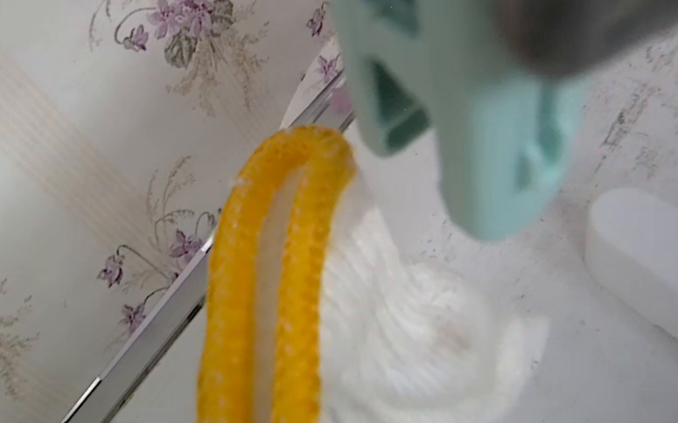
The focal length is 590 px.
The 3D distance between point column 155, row 167 and point column 66, row 159 comes to 6.3 centimeters.
The 3D distance between point column 104, row 213 and point column 5, row 345 comes to 9.2 centimeters.
The 3D distance between point column 221, row 3 and point column 637, row 294 comes to 28.4 centimeters.
